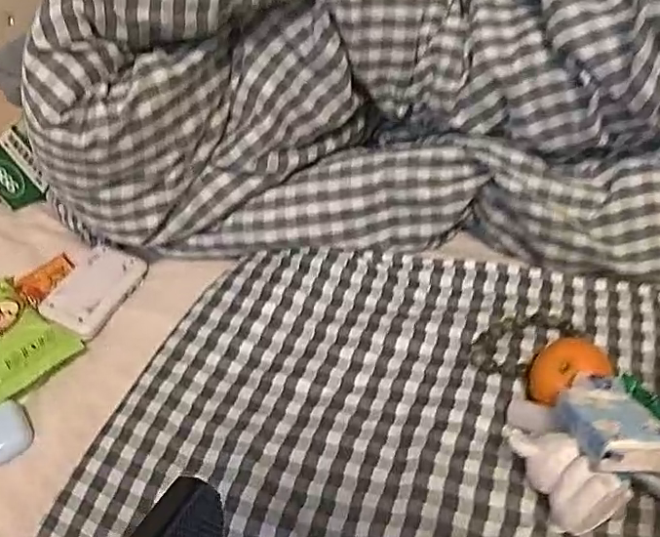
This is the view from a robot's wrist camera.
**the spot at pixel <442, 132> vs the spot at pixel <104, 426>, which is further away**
the spot at pixel <442, 132>

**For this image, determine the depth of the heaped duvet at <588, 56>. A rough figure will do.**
403 mm

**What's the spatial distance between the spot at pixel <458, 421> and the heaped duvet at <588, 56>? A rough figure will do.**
285 mm

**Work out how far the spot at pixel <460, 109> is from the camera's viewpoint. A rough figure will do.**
496 mm

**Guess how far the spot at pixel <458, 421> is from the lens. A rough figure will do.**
382 mm

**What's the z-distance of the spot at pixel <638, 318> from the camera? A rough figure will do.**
428 mm

